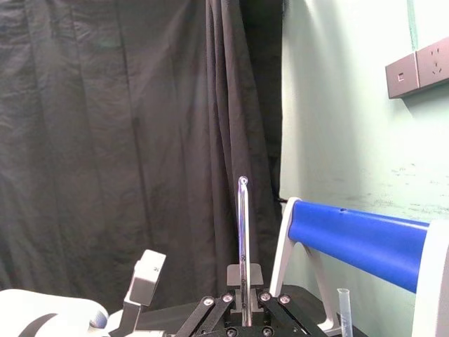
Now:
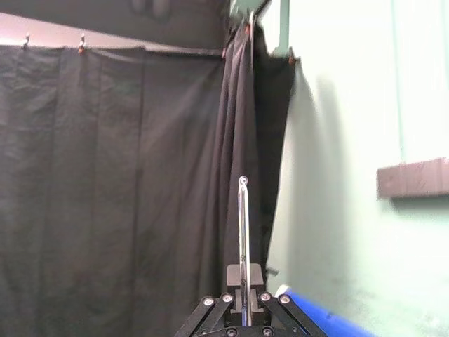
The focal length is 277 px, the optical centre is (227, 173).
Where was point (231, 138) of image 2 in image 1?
[223, 66]
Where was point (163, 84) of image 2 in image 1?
[141, 21]
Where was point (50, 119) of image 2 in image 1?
[31, 80]
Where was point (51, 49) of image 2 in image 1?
[13, 1]
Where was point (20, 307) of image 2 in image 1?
[51, 265]
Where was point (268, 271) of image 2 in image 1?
[281, 201]
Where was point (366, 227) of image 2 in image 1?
[378, 135]
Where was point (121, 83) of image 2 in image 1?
[96, 28]
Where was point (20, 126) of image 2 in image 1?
[3, 92]
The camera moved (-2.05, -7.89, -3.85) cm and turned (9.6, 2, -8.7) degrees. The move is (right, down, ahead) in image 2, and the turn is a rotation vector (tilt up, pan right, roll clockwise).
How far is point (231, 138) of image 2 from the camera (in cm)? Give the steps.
Same point in image 1: (223, 66)
Lens distortion: small
Corrected for the turn = (223, 66) rotated by (-9.6, -2, 8.7) degrees = (226, 116)
Shift in y = 116 - 138 = -22 px
Pixels from centre = 116 - 173 = -57 px
Depth = (focal length * move down - pixels from centre * move ahead) / shift = (277 * (-7.89) - (-57) * (-3.85)) / (-22) = (-2185.53 - 219.45) / (-22) = -2404.98 / (-22) = 109.3 cm
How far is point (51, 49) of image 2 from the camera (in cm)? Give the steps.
Same point in image 1: (13, 1)
Lens distortion: small
Corrected for the turn = (13, 1) rotated by (-9.6, -2, 8.7) degrees = (41, 28)
Shift in y = 28 - 49 = -21 px
Pixels from centre = 28 - 173 = -145 px
Depth = (focal length * move down - pixels from centre * move ahead) / shift = (277 * (-7.89) - (-145) * (-3.85)) / (-21) = (-2185.53 - 558.25) / (-21) = -2743.78 / (-21) = 130.7 cm
